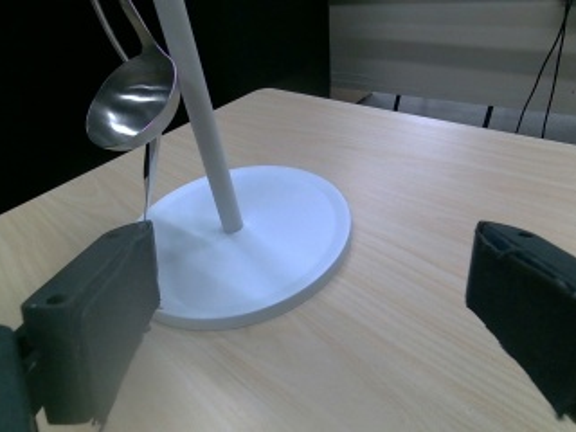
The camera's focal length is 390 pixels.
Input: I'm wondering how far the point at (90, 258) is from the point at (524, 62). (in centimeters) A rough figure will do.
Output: 142 cm
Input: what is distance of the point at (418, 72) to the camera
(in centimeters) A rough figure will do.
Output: 141 cm
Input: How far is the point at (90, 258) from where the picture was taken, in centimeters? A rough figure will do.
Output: 8 cm
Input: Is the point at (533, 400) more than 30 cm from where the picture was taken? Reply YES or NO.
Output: NO
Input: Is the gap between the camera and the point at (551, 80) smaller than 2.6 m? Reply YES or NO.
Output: YES
